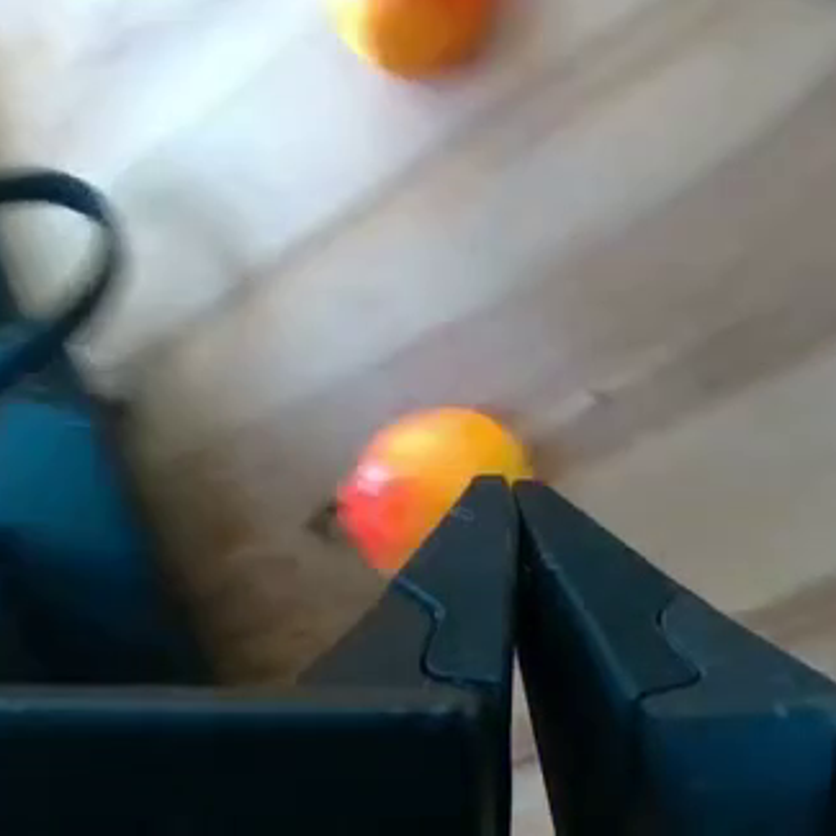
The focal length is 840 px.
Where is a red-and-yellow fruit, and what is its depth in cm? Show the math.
Location: (420, 469)
Edge pixels: (342, 533), (500, 422)
Apparent size = sqrt((500 - 342)**2 + (533 - 422)**2) = 193 px
Actual size ~ 3.4 cm
Distance = focal length * actual size / apparent size = 840 * 3.4 / 193 = 14.8 cm
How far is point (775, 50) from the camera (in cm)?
13.7
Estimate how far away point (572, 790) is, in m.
0.075
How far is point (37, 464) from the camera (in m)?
0.162
